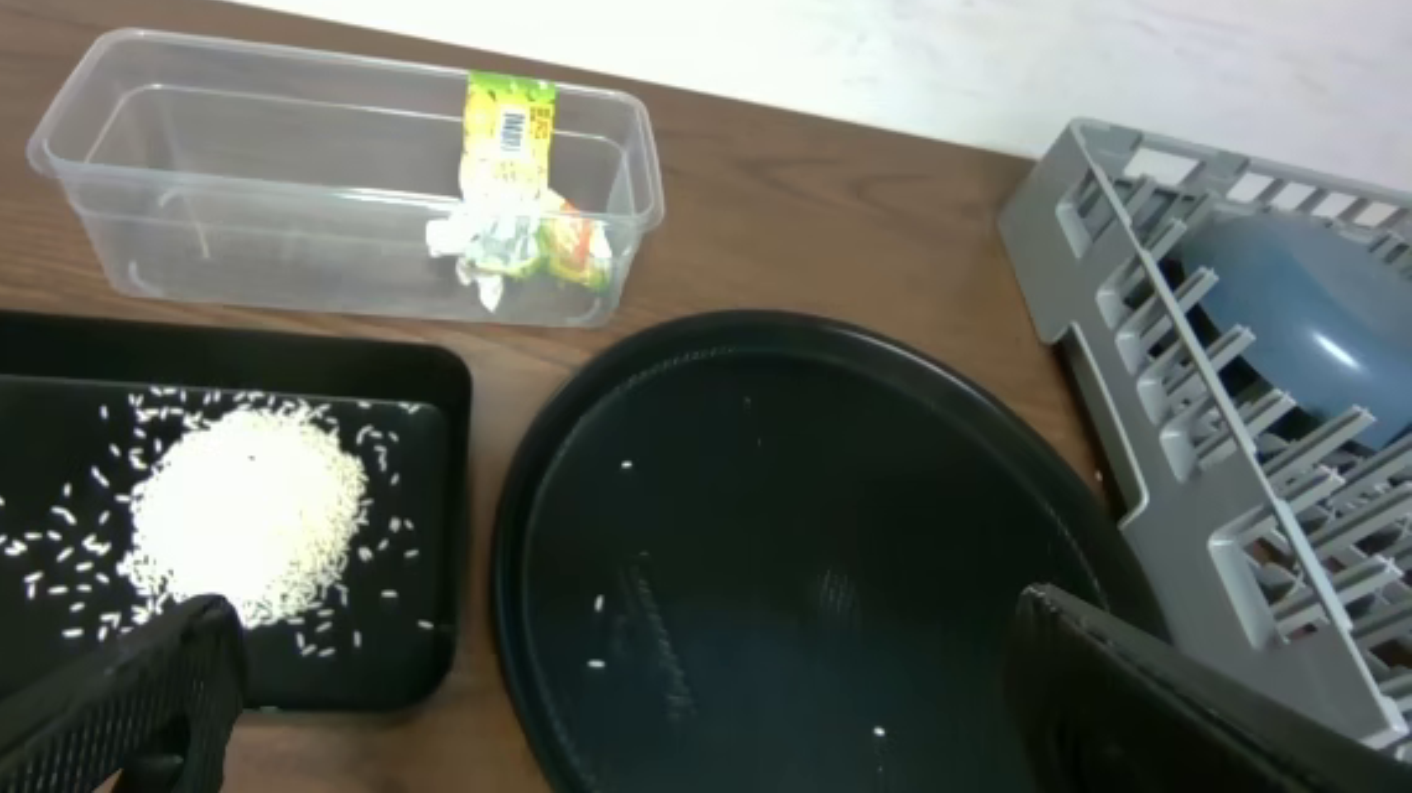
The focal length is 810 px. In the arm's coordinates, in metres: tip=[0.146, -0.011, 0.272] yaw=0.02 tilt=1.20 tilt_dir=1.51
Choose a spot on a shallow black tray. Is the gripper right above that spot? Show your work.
Shallow black tray: pixel (776, 486)
Spot straight below the gripper: below the picture
Error right in the picture ≈ 0.149 m
Error up in the picture ≈ 0.209 m
Picture right, in the arm's axes = (cos(yaw), sin(yaw)) = (cos(0.02), sin(0.02)) = (1.000, 0.020)
Picture up, in the arm's axes = (-sin(yaw), cos(yaw)) = (-0.020, 1.000)
Move = error right * picture right + error up * picture up = 0.149 * (1.000, 0.020) + 0.209 * (-0.020, 1.000) = (0.145, 0.212) m
New position = tip + move = (0.146, -0.011) + (0.145, 0.212) = (0.291, 0.201) m
Distance to move = sqrt(0.145^2 + 0.212^2) = 0.257 m
Lined up (within 0.02 m)? 0.257 >= 0.02, so no
